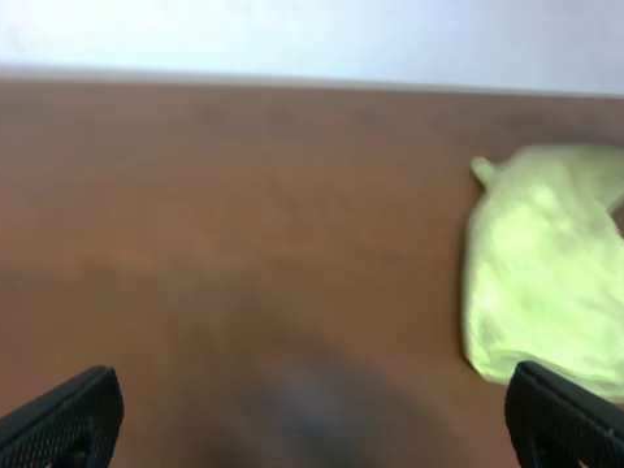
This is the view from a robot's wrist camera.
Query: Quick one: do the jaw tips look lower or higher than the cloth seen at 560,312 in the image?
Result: lower
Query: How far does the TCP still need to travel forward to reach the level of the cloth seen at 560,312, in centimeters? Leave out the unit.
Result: 17.2
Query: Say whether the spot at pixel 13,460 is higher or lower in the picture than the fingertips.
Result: lower
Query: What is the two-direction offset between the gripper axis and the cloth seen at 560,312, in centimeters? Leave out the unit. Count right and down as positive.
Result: 18.0, 10.8
